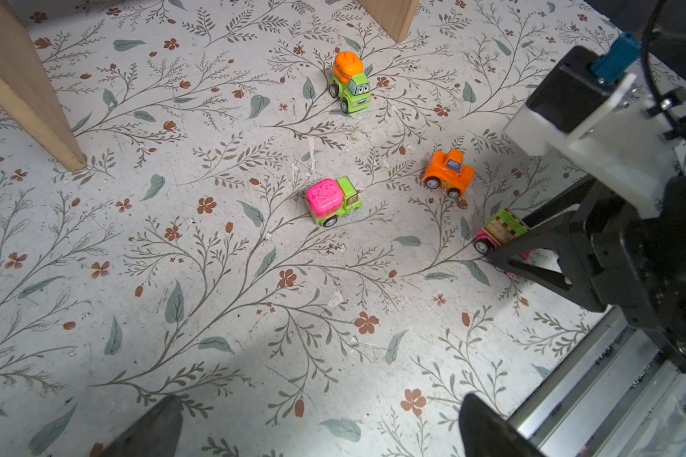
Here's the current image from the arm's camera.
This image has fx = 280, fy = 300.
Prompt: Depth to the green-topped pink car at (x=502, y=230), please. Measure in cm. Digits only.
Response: 24.2

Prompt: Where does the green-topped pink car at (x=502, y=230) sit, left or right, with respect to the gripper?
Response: right

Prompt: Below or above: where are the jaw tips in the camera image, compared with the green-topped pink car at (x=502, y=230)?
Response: below

